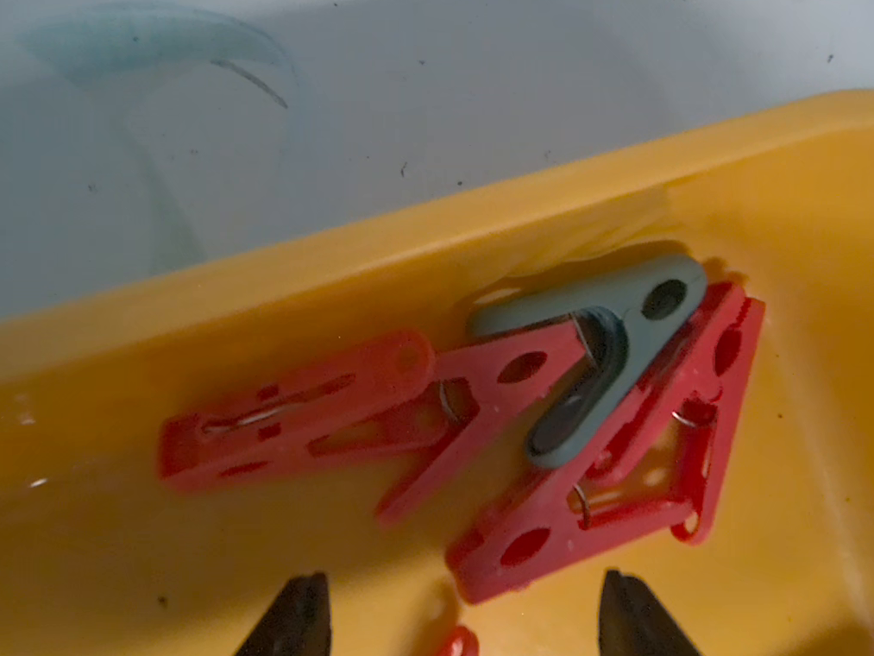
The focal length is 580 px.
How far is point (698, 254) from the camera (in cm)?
14.2
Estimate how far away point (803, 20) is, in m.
0.17
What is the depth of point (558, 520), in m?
0.13
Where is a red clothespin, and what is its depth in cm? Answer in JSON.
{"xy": [267, 436], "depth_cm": 11.4}
